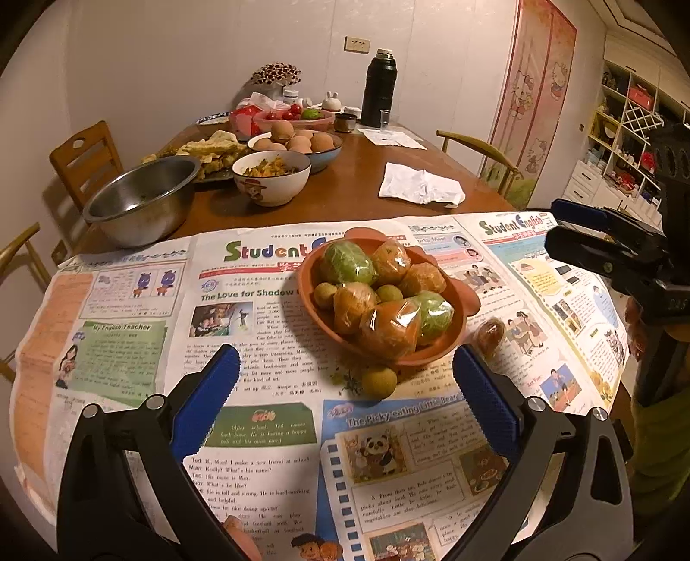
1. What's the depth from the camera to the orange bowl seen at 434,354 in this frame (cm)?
approx. 19.0 cm
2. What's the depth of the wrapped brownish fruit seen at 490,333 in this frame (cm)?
approx. 20.3 cm
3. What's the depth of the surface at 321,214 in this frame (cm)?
approx. 35.8 cm
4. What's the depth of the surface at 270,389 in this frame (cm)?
approx. 17.8 cm
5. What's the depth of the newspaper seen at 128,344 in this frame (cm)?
approx. 17.9 cm
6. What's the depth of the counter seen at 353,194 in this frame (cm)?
approx. 41.1 cm
